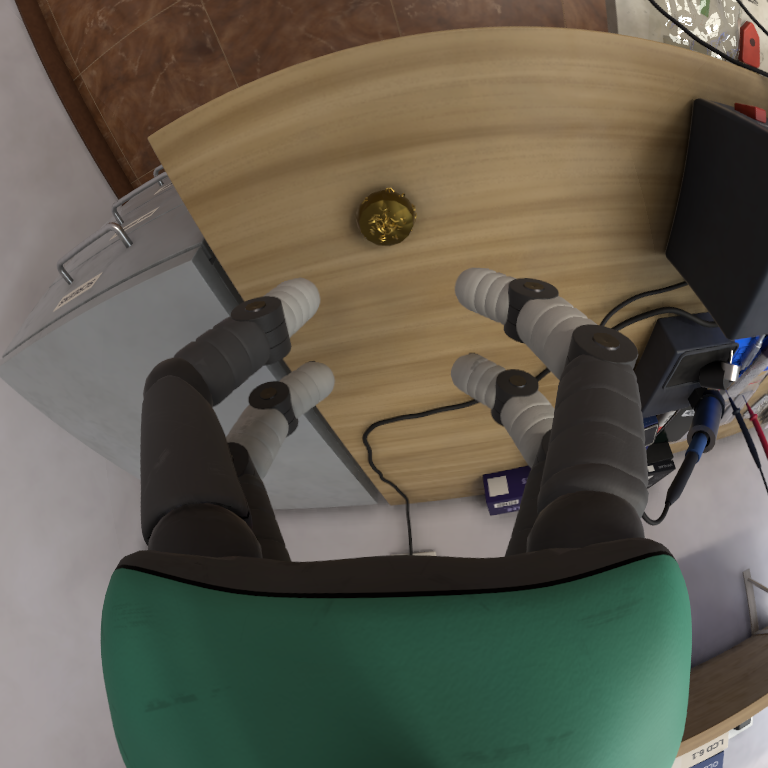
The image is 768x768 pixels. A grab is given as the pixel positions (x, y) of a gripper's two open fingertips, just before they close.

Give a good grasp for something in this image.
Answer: [[338, 216], [433, 212]]

